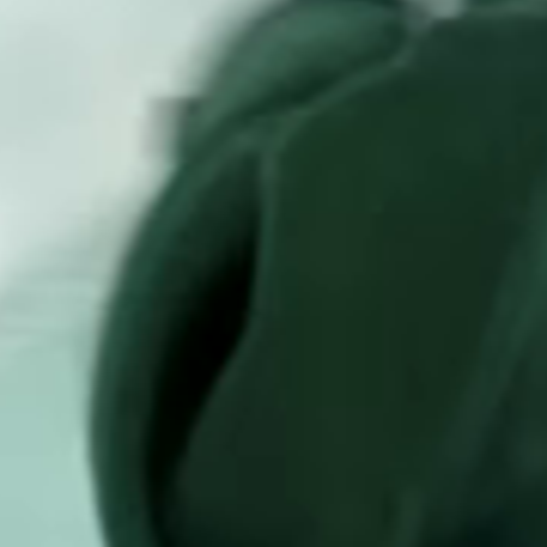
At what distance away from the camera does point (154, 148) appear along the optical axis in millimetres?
461

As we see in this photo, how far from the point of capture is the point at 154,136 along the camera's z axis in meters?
0.461

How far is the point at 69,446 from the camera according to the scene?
0.478 meters

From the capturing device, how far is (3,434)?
0.486 metres

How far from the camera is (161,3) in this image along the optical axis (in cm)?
46.0

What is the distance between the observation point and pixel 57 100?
1.553 ft

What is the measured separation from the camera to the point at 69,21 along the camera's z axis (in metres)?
0.472

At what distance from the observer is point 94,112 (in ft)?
1.537
